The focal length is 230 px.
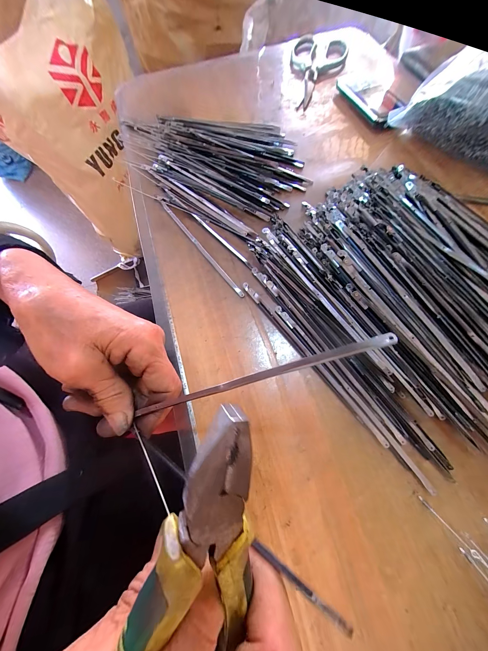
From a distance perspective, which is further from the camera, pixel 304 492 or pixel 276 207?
pixel 276 207

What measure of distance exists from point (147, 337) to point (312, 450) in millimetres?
159

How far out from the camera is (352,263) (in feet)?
0.722

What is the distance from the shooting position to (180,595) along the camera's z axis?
0.254 ft

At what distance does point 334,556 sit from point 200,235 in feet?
1.054

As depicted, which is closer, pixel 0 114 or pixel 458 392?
pixel 458 392

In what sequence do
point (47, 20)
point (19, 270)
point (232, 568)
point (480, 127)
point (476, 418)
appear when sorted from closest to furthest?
point (232, 568) → point (19, 270) → point (476, 418) → point (480, 127) → point (47, 20)

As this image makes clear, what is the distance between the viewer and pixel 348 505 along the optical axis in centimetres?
17.9

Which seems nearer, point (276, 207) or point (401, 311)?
point (401, 311)

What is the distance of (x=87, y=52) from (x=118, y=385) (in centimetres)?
87.1

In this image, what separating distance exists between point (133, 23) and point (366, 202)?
0.998 meters

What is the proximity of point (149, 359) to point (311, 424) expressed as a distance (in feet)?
0.472

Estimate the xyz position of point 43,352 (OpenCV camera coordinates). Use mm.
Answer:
(-120, 16, 141)

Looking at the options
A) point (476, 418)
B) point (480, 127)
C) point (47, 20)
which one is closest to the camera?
point (476, 418)

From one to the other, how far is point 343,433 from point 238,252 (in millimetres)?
210

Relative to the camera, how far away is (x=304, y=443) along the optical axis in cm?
19.7

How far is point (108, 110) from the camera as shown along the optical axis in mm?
650

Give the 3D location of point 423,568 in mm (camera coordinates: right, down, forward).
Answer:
(125, 169, 163)

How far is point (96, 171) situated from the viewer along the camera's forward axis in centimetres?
65.8

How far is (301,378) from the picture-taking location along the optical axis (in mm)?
217

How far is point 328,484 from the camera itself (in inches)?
7.29

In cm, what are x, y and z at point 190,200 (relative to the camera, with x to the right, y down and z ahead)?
(-6.9, -16.3, 30.5)

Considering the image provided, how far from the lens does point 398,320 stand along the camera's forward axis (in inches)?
8.06
